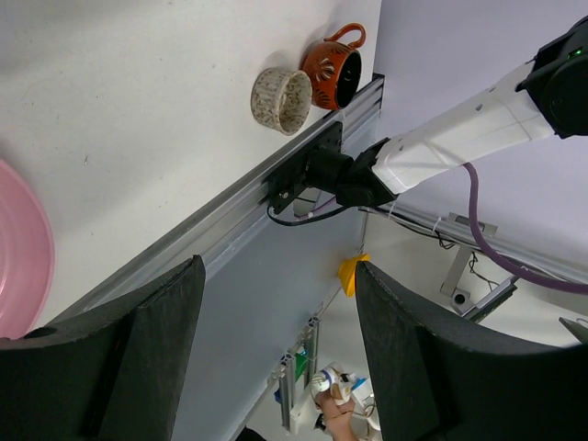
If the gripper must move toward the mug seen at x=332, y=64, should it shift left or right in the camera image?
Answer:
right
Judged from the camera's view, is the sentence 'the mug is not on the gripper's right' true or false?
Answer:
false
